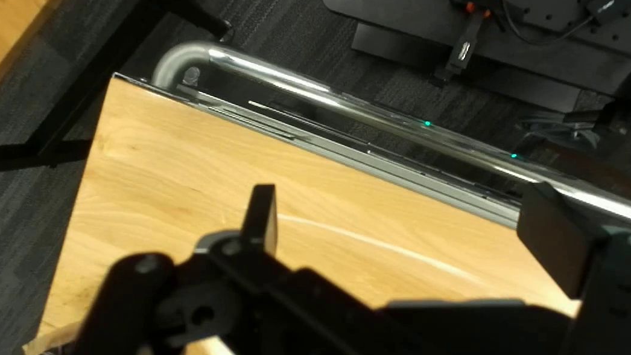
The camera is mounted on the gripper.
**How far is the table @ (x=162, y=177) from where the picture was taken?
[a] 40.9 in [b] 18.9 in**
b

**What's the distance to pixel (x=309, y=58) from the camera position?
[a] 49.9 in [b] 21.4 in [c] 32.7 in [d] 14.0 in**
a

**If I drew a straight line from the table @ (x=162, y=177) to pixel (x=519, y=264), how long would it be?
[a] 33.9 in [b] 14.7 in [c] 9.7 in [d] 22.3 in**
b

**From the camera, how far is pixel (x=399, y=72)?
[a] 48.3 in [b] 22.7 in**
a

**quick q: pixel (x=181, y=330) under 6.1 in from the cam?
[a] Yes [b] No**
a

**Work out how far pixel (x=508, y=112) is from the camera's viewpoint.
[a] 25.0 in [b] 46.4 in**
b

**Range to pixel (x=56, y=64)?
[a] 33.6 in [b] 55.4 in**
b

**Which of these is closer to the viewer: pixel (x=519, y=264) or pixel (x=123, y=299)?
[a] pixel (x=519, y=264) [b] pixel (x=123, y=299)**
b

